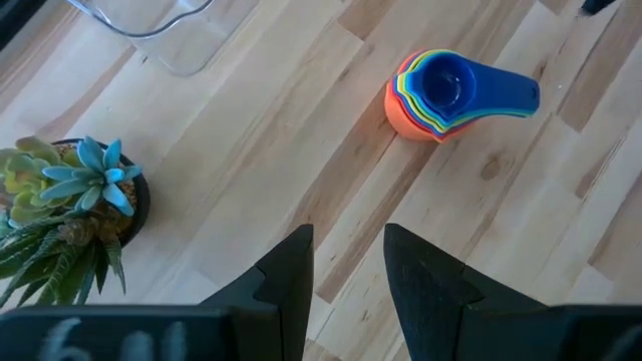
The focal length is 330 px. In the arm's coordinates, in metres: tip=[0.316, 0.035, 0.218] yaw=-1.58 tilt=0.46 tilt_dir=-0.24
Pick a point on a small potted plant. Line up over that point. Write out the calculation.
Small potted plant: pixel (74, 195)
Spot straight below the gripper: (309, 224)
Offset right in the picture: about -0.178 m
Offset up in the picture: about 0.024 m
Picture right, in the arm's axes = (cos(yaw), sin(yaw)) = (cos(-1.58), sin(-1.58)) = (-0.009, -1.000)
Picture up, in the arm's axes = (-sin(yaw), cos(yaw)) = (1.000, -0.009)
Move = offset right * picture right + offset up * picture up = -0.178 * (-0.009, -1.000) + 0.024 * (1.000, -0.009) = (0.026, 0.178) m
Goal = tip + move = (0.316, 0.035) + (0.026, 0.178) = (0.342, 0.213) m
Length of the move = sqrt(0.026^2 + 0.178^2) = 0.180 m
Lined up before moving (within 0.02 m)? 0.180 >= 0.02, so no
